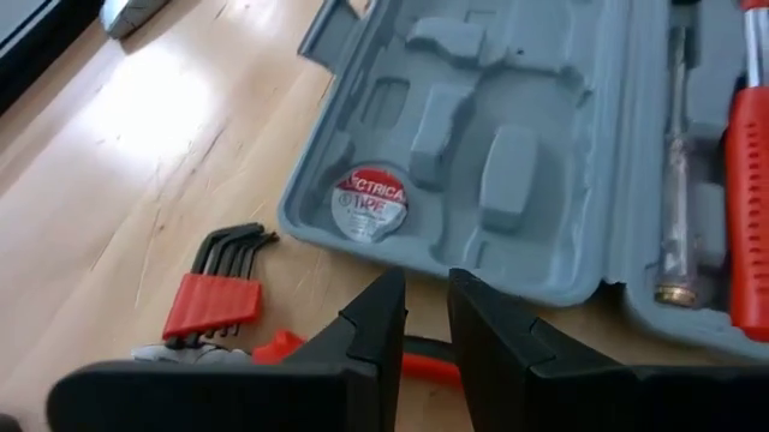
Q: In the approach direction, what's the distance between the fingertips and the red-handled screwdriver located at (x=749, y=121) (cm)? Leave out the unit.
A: 6.1
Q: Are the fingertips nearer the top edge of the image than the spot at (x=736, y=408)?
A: yes
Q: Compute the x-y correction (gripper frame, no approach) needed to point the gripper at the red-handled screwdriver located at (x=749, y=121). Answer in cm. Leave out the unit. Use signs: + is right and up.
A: [13.3, 3.9]
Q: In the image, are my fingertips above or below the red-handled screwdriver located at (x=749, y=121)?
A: below
